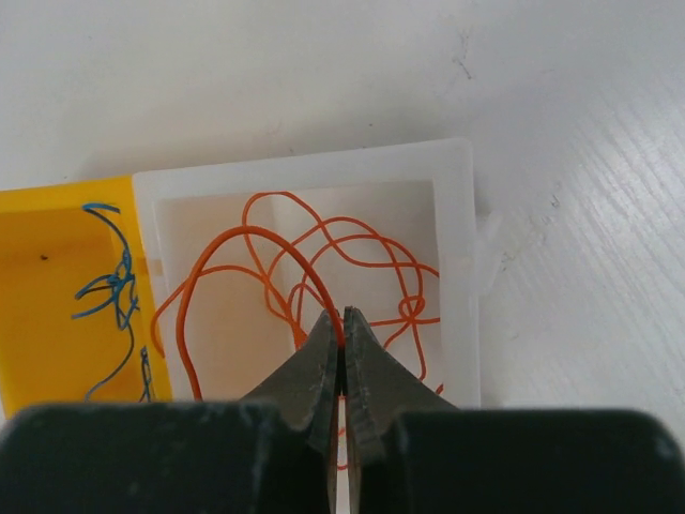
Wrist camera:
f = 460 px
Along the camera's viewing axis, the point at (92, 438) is 32 mm out.
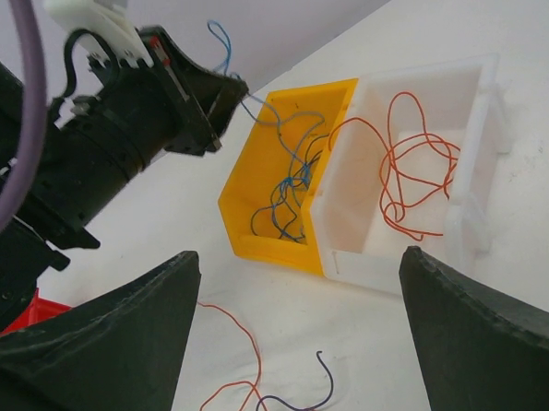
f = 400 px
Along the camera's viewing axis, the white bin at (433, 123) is 348 mm out.
